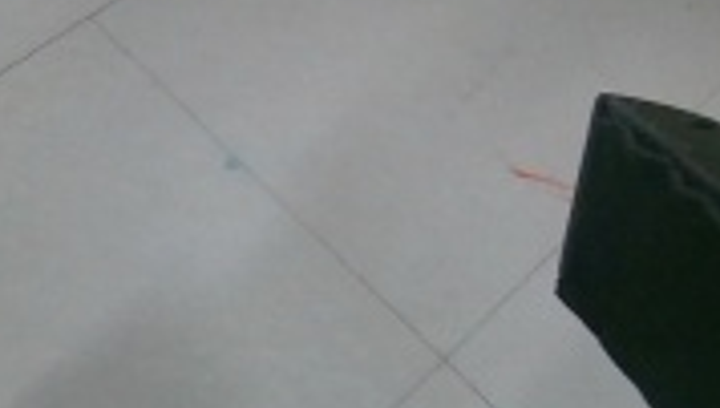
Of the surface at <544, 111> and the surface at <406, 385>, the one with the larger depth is the surface at <544, 111>.
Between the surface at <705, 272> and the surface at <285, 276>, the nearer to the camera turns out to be the surface at <705, 272>.
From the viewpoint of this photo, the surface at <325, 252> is 15.4 cm away.
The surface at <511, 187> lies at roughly 16.9 cm from the camera.
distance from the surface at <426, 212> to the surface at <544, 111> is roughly 3.5 cm
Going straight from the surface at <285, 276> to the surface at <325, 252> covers 0.9 cm.
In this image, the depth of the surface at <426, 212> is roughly 16.3 cm.
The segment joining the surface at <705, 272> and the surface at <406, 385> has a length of 6.6 cm.
